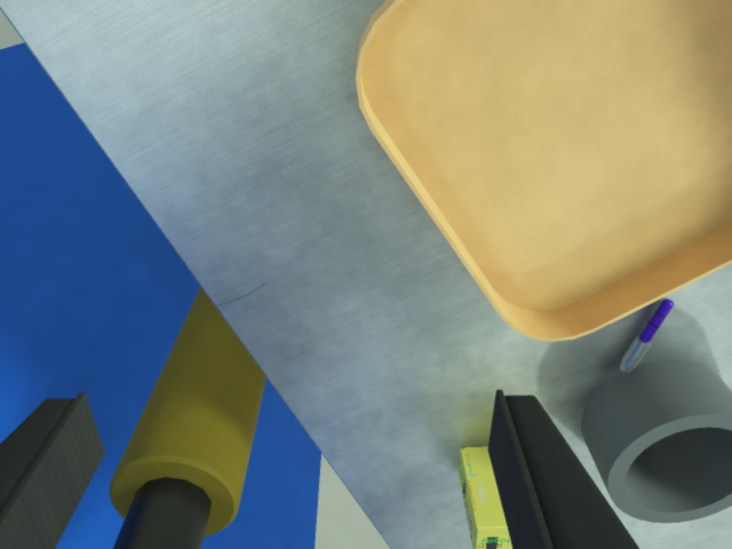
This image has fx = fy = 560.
Looking at the image, is the tray near (562, 145) situated on the gripper's left or right? Reply in plain English. -> With respect to the fingers, the tray near (562, 145) is located on the right.
Please say whether the roll of tape near (652, 416) lies to the right of the robot's hand. Reply YES or NO. -> YES
The plug near (645, 337) — how far ahead of the fingertips along the approach axis? Reply in plain English. -> Counting only the direction the gripper points, the plug near (645, 337) is ahead of the jaw tips by 201 millimetres.
